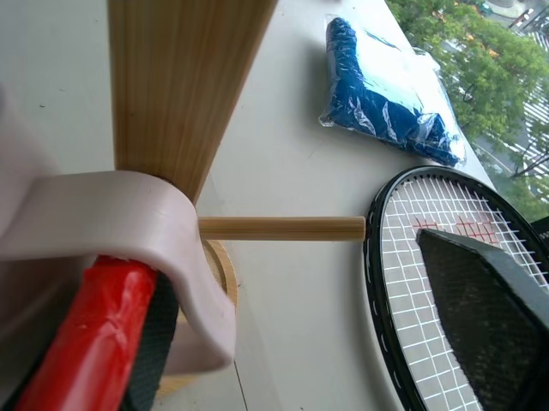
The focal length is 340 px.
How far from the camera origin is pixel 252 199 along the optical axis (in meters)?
0.281

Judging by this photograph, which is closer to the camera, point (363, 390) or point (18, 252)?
point (18, 252)

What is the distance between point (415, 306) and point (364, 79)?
0.717 ft

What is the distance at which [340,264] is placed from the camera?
0.276m

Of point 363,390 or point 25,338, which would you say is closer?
point 25,338

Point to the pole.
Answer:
(184, 76)

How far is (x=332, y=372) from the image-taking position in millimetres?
231

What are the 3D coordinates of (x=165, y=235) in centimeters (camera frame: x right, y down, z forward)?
(-2.0, 0.5, 6.4)

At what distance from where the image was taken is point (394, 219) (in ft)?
1.018

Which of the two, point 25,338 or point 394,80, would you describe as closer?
point 25,338

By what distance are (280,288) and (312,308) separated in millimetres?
29

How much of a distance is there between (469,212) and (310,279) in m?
0.210

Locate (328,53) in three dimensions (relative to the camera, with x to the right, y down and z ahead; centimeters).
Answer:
(6.7, -17.6, 38.6)

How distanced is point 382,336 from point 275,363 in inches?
2.80

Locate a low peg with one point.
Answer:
(283,229)

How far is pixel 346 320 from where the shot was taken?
0.253m

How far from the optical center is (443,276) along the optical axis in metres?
0.087

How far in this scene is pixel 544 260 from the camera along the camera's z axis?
0.340 metres

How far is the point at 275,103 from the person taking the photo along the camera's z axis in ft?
1.147
